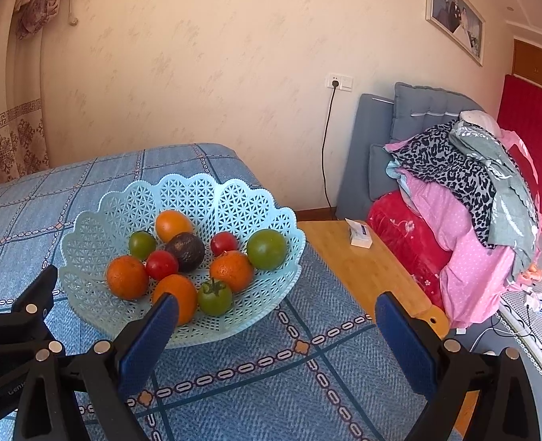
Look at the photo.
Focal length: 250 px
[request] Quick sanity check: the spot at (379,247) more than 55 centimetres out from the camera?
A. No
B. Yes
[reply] B.
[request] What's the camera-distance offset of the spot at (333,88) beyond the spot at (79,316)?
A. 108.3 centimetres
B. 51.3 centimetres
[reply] A.
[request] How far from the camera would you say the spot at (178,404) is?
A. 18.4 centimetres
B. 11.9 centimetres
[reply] B.
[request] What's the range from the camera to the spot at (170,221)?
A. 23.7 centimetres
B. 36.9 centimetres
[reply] A.
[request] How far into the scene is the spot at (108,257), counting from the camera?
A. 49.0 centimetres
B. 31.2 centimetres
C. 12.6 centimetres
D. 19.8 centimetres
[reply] D.
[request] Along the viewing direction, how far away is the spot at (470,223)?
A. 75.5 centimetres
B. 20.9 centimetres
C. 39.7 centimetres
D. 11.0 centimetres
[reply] A.
